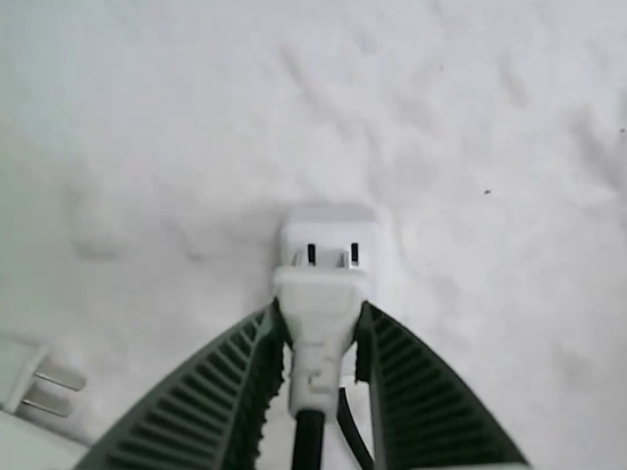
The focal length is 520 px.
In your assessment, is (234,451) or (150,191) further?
(150,191)

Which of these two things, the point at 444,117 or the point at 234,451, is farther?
the point at 444,117

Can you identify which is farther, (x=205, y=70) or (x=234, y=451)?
(x=205, y=70)

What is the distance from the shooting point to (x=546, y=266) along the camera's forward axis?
0.154m

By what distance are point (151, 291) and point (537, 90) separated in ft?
0.416

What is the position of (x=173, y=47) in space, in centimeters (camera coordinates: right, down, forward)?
(-3.7, -5.0, 13.7)

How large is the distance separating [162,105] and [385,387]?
3.79 inches

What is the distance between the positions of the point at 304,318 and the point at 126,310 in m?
0.074

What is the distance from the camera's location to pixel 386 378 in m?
0.103

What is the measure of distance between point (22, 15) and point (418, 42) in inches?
4.15

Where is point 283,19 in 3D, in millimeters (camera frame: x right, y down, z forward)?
(-8, -56, 132)

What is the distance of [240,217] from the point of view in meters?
0.155

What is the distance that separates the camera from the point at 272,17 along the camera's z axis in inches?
5.20

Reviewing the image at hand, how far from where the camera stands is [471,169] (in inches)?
5.61

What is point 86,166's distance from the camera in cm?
15.1

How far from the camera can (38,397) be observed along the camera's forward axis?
0.180 metres

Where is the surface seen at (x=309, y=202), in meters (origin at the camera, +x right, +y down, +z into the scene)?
(-0.001, -0.010, 0.152)

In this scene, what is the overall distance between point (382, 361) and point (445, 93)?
72 millimetres

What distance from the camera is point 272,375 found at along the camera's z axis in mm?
118

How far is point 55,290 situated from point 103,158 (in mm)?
49

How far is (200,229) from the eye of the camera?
0.157m
